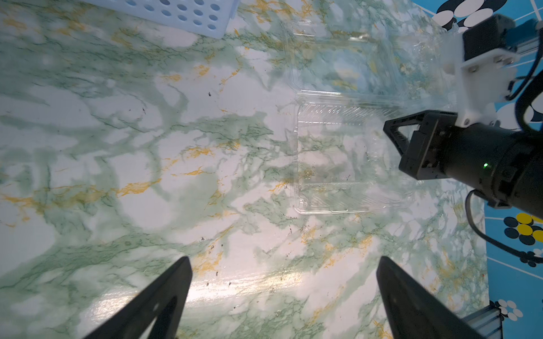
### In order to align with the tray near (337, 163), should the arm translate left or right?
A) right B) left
A

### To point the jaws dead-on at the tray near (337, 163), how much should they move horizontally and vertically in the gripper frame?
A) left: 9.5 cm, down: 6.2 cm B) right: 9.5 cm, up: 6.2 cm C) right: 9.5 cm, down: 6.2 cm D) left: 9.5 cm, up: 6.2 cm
C

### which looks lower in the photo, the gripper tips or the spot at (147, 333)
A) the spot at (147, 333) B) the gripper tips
A

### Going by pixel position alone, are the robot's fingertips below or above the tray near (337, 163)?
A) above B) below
B

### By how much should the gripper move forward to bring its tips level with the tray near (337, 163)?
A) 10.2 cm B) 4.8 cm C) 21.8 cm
C

